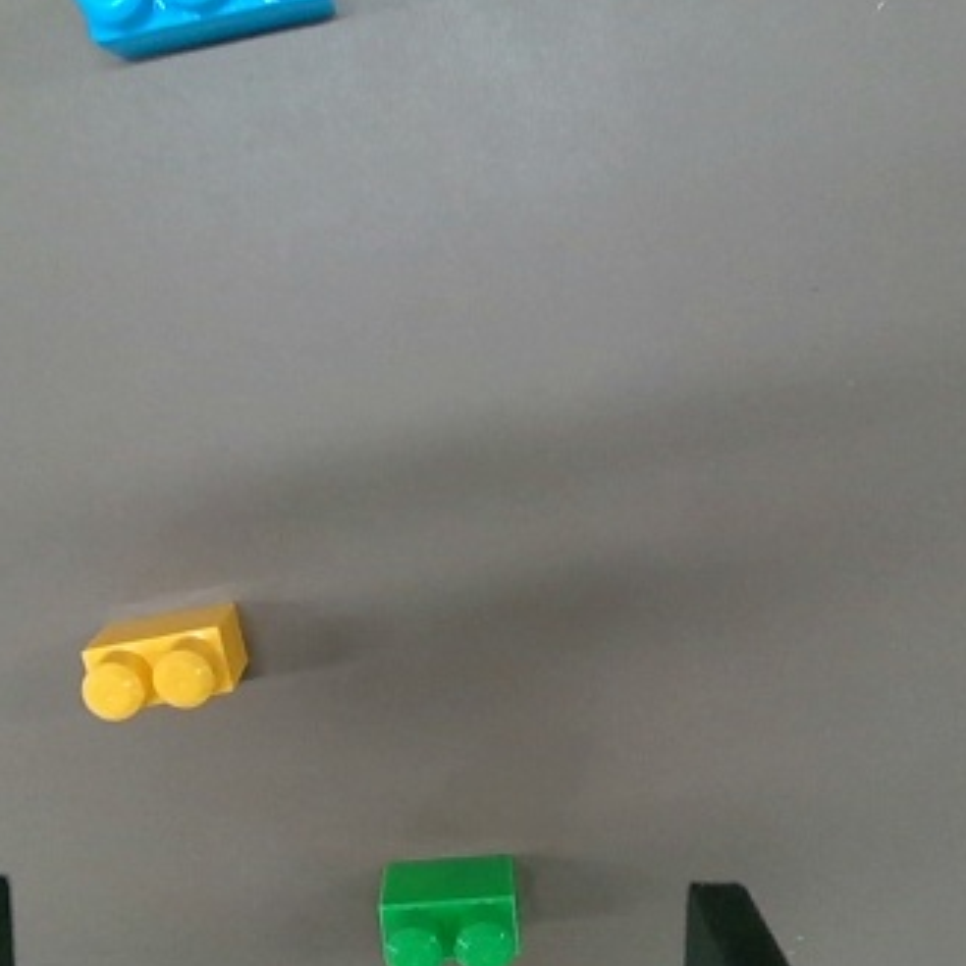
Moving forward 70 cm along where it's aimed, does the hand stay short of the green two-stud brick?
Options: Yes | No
No

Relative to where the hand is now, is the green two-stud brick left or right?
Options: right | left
right

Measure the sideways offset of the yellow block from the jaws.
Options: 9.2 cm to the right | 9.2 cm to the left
9.2 cm to the left

